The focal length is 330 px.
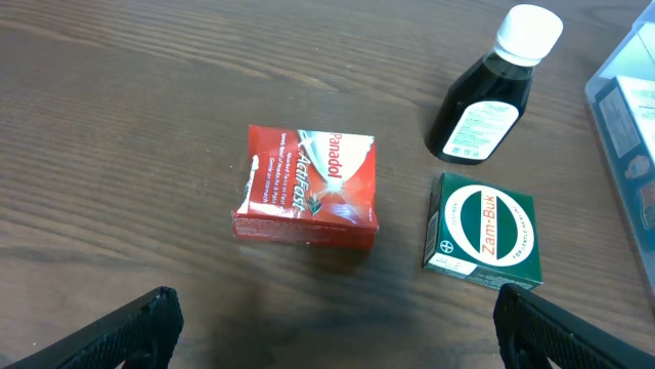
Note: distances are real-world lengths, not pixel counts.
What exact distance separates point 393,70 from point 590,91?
197 millimetres

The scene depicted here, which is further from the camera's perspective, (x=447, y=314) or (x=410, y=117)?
(x=410, y=117)

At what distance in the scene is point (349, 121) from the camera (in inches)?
10.86

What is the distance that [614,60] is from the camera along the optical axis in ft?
0.979

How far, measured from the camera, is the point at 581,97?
0.326 metres

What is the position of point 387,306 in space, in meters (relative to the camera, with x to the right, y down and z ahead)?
(0.034, 0.072, 0.196)

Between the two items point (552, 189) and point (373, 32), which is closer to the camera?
point (552, 189)

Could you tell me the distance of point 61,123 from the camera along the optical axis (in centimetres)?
24.6

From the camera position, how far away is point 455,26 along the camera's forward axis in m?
0.377

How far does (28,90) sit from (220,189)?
0.184m

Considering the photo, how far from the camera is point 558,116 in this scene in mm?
307

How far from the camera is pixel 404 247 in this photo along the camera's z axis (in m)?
0.218

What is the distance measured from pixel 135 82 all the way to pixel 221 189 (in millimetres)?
135

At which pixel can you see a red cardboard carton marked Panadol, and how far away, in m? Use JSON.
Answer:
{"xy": [305, 189], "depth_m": 0.196}

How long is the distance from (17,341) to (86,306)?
0.102 feet

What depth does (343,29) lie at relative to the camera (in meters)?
0.350

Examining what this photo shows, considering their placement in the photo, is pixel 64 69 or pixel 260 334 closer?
pixel 260 334

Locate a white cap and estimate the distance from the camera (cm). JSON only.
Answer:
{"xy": [529, 34], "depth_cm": 17.9}

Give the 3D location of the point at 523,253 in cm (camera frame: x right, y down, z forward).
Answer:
(11.4, 4.0, 19.4)
